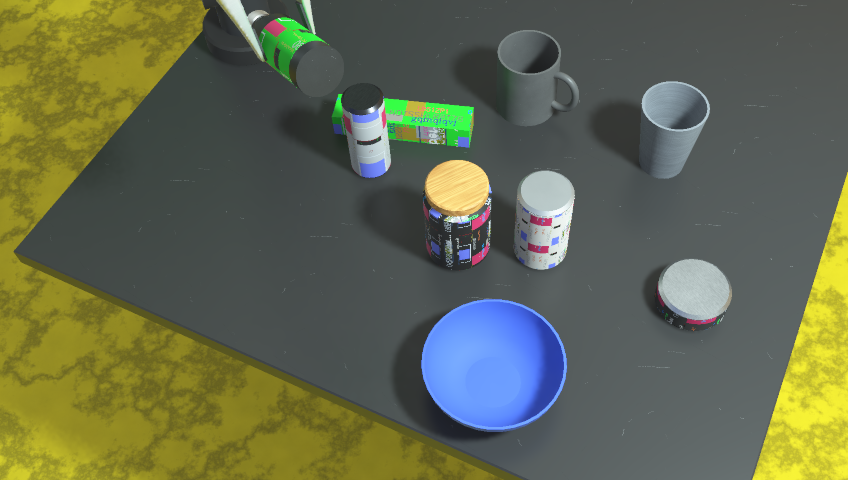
The real-world length of the cup at <671, 112> comes to approximately 0.4 feet.
The true width of the mug at <533, 89> is 0.3 feet.
Width-wise, the can at <693, 294> comes in at 0.3 feet.
Between the mug at <533, 89> and the box at <420, 122>, the distance is 0.5 feet.
